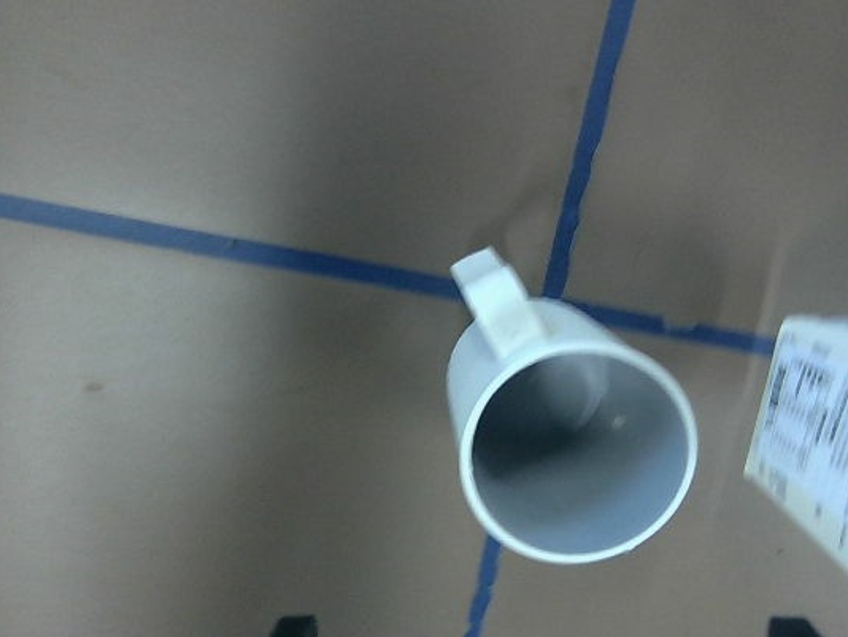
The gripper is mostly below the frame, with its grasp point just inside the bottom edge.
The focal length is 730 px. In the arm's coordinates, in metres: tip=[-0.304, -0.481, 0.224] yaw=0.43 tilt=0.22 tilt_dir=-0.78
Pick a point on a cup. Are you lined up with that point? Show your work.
Cup: at (575, 431)
Where the gripper would land: (467, 346)
Error right in the picture ≈ 0.056 m
Error up in the picture ≈ -0.046 m
Picture right, in the arm's axes = (cos(yaw), sin(yaw)) = (cos(0.43), sin(0.43)) = (0.909, 0.417)
Picture up, in the arm's axes = (-sin(yaw), cos(yaw)) = (-0.417, 0.909)
Move = error right × picture right + error up × picture up = 0.056 × (0.909, 0.417) + (-0.046) × (-0.417, 0.909) = (0.070, -0.018) m
New position = tip + move = (-0.304, -0.481) + (0.070, -0.018) = (-0.234, -0.499) m
Length of the move = √(0.070² + (-0.018)²) = 0.072 m
Lined up (within 0.02 m)? 0.072 ≥ 0.02, so no
